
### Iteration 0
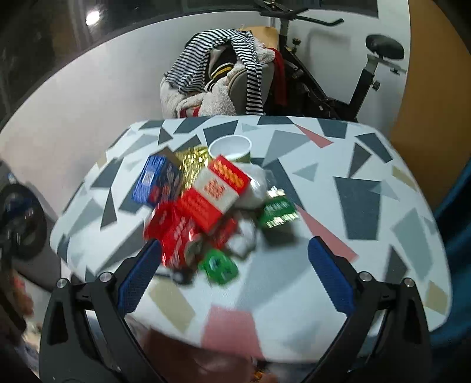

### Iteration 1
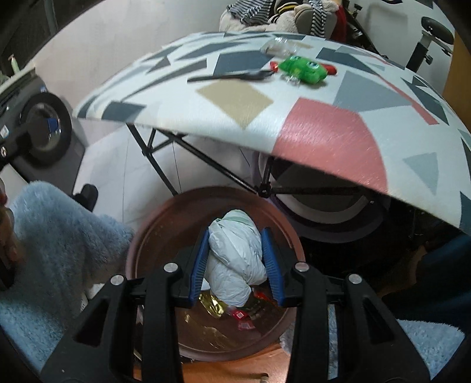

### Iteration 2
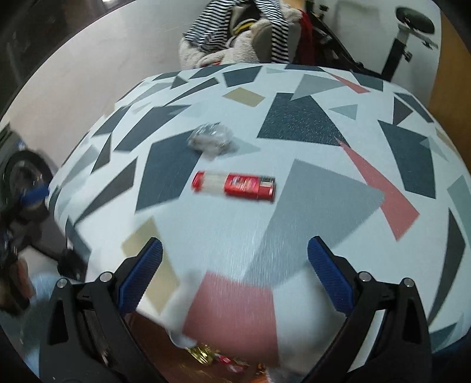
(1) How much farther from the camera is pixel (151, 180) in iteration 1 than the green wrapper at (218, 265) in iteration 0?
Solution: 21.8 inches
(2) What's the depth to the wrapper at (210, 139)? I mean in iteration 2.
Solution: roughly 8.1 inches
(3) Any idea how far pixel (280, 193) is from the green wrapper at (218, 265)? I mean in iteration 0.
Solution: roughly 5.6 inches
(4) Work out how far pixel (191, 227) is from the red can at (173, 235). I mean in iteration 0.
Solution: roughly 1.5 inches
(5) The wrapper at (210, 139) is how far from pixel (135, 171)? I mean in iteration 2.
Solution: roughly 4.8 inches
